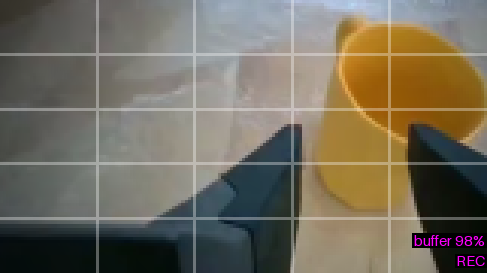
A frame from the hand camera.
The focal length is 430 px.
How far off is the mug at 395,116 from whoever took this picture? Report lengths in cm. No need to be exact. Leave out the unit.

30

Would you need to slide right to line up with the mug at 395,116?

Yes.

